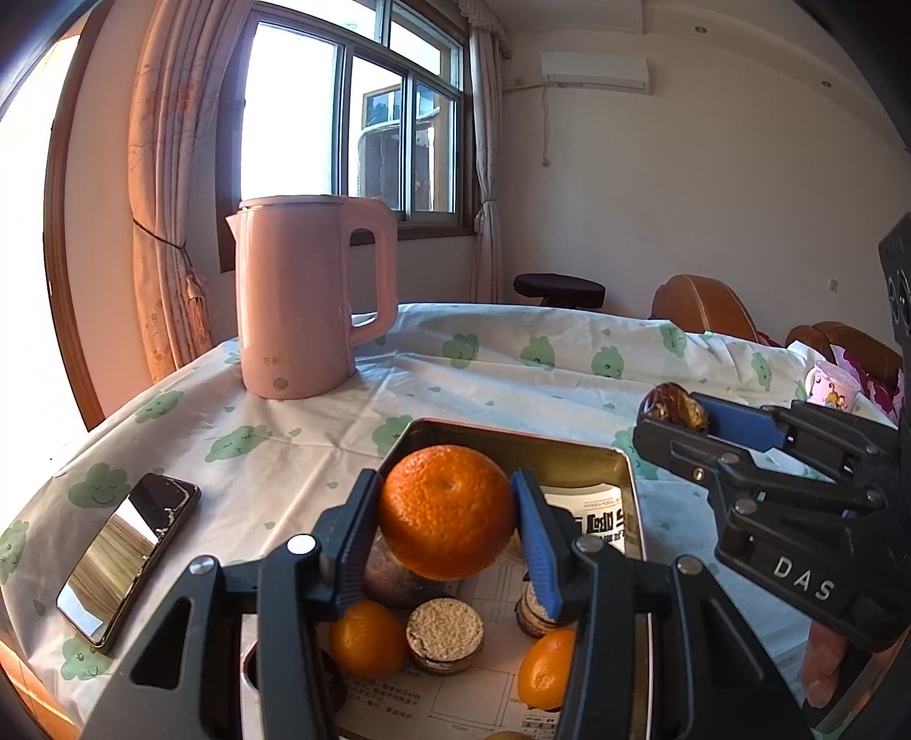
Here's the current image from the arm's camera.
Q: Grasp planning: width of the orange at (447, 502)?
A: 4.2 centimeters.
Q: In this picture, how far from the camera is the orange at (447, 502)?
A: 9.8 centimeters.
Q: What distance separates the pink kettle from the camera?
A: 33.1 centimeters.
